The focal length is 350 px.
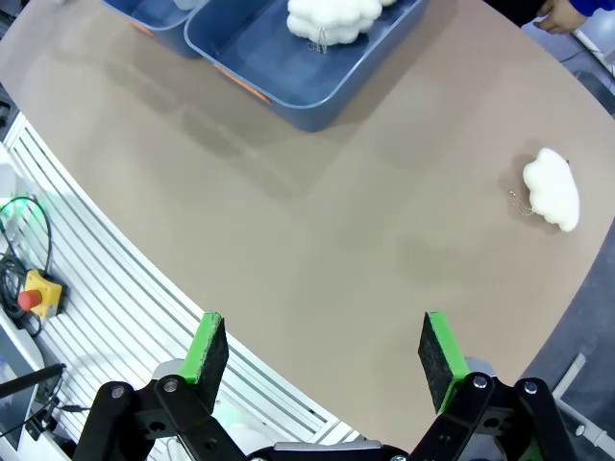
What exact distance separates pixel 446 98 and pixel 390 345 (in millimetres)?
313

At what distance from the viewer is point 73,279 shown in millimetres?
590

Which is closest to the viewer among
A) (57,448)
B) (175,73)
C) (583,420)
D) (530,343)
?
(530,343)

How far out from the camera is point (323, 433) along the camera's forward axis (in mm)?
539

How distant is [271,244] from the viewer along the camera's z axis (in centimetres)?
40.7

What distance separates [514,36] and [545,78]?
0.248 feet

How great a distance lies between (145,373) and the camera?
1.879 ft

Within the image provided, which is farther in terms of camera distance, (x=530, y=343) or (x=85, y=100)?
(x=85, y=100)

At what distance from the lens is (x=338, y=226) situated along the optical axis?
15.77 inches

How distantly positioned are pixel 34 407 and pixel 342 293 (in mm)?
755

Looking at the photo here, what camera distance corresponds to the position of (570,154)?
1.231 ft

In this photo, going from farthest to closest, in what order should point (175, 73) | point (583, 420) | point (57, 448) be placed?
point (583, 420), point (57, 448), point (175, 73)

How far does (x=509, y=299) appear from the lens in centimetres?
38.0

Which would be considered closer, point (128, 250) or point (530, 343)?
point (530, 343)

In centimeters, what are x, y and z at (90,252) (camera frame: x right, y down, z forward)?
(-42.3, 2.9, 58.6)

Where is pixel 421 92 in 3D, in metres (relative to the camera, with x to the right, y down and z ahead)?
(0.142, -0.181, 0.396)

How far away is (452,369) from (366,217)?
1.007 ft

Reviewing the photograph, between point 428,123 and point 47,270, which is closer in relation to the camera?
point 428,123

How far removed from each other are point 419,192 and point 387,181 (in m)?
0.04

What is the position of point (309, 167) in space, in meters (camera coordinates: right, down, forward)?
(0.002, -0.082, 0.405)

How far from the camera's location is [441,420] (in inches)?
3.06

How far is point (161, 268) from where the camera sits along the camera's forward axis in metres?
0.42

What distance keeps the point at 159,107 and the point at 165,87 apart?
1.17 inches
